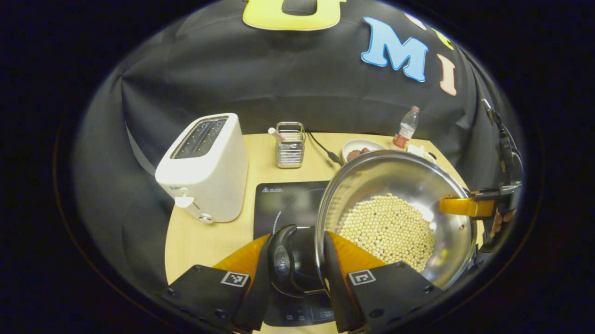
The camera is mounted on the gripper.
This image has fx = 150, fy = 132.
> Which of the point at <195, 159> and the curved black plastic handle @ <282, 261> is at the front, depth-wise? Answer in a sentence.
The curved black plastic handle @ <282, 261> is closer to the camera.
> Is the point at <320, 89> less than 850 mm away from where the picture was taken? Write 1 for yes and 0 for no.
1
> I want to know how far the boxy white two-slot toaster @ <205, 169> is from the camera. A rough figure will do. Answer in a sentence.
The depth is 189 mm.
> What's the range from the camera to the point at <182, 247>? A rough figure will do. Tell me briefly.
Around 224 mm.
> The boxy white two-slot toaster @ <205, 169> is how far from the curved black plastic handle @ <282, 261>? A rough figure will do. Tell me briefly.
Roughly 173 mm in a straight line.
> How far back from the lens is the point at <349, 174>? A rough figure will do. Tell me briefly.
Approximately 182 mm.
> What distance is the point at <263, 119> from the camera at? A rough figure will do. Tell me briefly.
Around 502 mm.
> Where along the depth axis is the point at <206, 85>, counting from the camera? A rough figure will do. Tell me briefly.
341 mm from the camera.
